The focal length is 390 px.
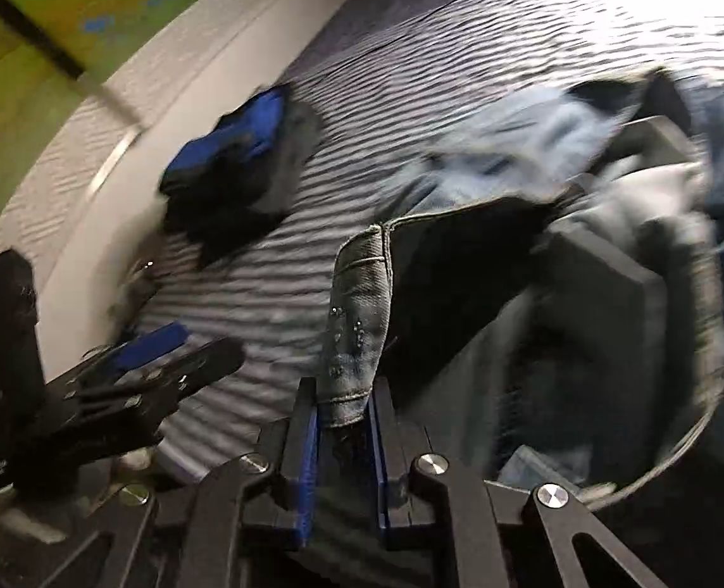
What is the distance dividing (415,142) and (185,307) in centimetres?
41.7

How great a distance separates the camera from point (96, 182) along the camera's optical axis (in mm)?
638

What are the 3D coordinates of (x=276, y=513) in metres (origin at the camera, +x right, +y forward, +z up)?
(-0.017, 0.069, -0.045)

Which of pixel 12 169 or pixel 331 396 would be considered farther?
pixel 12 169

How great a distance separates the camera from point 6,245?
0.497 metres

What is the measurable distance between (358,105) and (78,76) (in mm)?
579

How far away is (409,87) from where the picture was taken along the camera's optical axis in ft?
1.710

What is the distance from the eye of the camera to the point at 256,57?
36.05 inches

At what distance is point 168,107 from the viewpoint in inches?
29.46

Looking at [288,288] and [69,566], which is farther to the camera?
[288,288]

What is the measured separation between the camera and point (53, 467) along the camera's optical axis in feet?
0.380

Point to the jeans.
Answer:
[356, 330]

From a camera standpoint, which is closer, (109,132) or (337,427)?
(337,427)

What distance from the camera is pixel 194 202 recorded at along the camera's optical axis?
536mm

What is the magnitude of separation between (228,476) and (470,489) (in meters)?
0.050

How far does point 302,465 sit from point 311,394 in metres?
0.034

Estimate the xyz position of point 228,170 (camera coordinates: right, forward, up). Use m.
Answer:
(-0.180, 0.493, 0.168)

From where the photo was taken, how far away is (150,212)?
76.5cm
